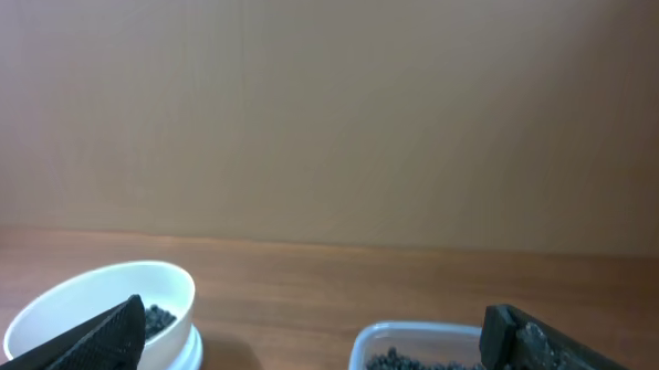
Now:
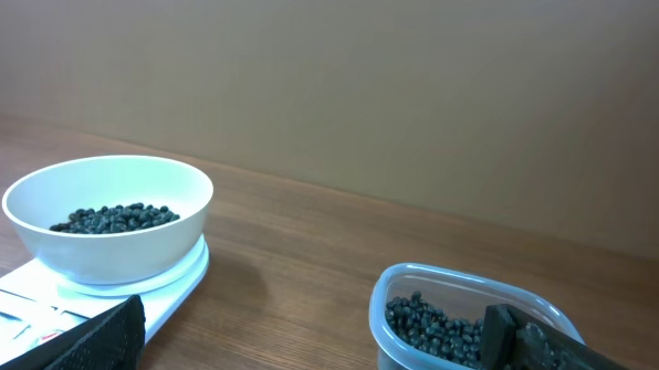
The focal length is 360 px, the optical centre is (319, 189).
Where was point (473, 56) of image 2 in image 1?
[412, 109]
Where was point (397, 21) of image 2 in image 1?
[339, 90]
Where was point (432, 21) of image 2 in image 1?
[369, 85]
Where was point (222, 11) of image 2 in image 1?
[182, 106]
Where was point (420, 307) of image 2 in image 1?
[397, 361]
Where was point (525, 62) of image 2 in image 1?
[458, 107]
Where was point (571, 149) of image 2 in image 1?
[517, 174]
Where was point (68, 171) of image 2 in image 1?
[61, 295]
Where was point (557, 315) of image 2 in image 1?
hidden
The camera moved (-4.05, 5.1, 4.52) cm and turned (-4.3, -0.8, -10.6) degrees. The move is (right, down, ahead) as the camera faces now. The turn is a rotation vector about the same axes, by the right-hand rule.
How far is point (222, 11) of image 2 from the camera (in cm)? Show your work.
Same point in image 1: (182, 106)
Lens distortion: small
Without the rotation = (182, 106) rotated by (4.3, 0.8, 10.6) degrees = (205, 54)
Parallax in y = 54 - 11 = 43 px
Pixels from centre = 54 - 189 = -135 px
Depth = (focal length * move down - pixels from centre * move ahead) / parallax = (360 * 5.1 - (-135) * 4.52) / 43 = (1836 - (-610.2)) / 43 = 2446.2 / 43 = 56.9 cm
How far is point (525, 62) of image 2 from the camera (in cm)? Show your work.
Same point in image 1: (458, 107)
Lens distortion: small
Without the rotation = (458, 107) rotated by (4.3, 0.8, 10.6) degrees = (482, 106)
Parallax in y = 106 - 62 = 44 px
Pixels from centre = 106 - 189 = -83 px
Depth = (focal length * move down - pixels from centre * move ahead) / parallax = (360 * 5.1 - (-83) * 4.52) / 44 = (1836 - (-375.16)) / 44 = 2211.16 / 44 = 50.3 cm
